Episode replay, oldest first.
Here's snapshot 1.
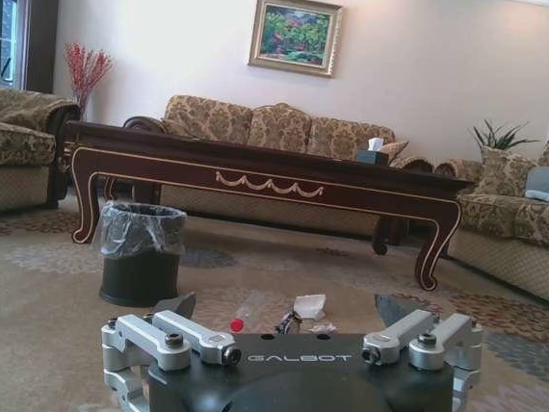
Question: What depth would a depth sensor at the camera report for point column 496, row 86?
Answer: 3.64m

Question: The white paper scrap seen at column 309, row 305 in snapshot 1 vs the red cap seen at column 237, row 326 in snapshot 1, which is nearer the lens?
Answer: The red cap

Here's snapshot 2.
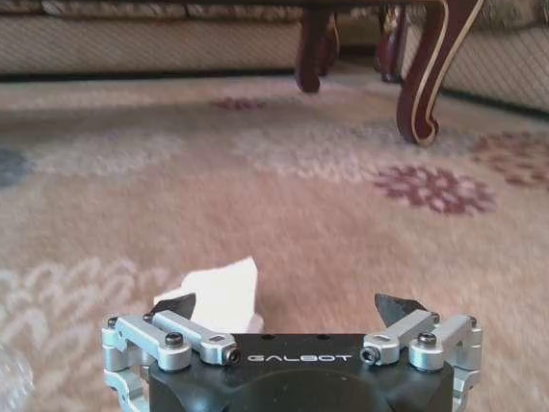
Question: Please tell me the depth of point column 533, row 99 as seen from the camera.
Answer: 1.15m

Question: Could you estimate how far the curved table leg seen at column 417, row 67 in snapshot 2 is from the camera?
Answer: 0.85m

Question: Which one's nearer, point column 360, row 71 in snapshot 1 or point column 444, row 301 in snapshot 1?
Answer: Point column 444, row 301 in snapshot 1

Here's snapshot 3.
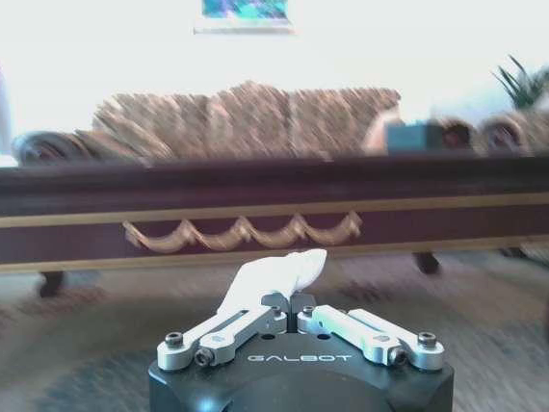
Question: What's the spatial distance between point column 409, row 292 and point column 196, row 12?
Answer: 2.31m

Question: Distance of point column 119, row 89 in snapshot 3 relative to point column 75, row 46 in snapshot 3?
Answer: 0.40m

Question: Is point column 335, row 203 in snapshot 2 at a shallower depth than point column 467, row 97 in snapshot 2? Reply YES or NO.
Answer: YES

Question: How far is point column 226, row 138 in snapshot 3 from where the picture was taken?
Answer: 2.42m

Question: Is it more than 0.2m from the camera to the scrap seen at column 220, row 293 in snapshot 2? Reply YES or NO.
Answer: YES

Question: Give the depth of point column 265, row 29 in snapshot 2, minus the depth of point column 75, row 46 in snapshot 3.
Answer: -0.82m

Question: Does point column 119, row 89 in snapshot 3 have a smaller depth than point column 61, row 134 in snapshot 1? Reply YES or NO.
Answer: NO

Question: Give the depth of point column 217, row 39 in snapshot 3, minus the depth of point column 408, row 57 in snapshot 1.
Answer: -0.93m

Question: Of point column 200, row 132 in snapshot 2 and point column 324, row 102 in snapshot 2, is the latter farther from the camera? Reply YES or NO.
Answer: YES

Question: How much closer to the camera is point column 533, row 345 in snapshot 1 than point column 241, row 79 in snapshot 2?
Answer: 0.63m

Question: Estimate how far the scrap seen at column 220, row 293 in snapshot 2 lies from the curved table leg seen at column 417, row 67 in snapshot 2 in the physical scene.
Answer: 0.74m

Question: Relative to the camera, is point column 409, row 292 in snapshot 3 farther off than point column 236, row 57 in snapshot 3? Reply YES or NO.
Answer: NO

